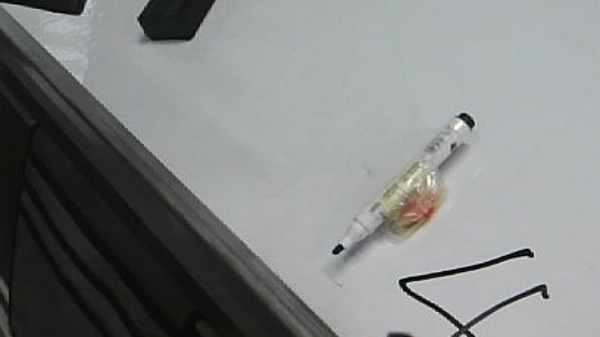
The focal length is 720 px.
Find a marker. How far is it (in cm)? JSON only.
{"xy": [368, 221], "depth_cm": 47.2}
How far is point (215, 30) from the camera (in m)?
0.673
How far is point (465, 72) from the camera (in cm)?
53.8
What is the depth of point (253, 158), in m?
0.559
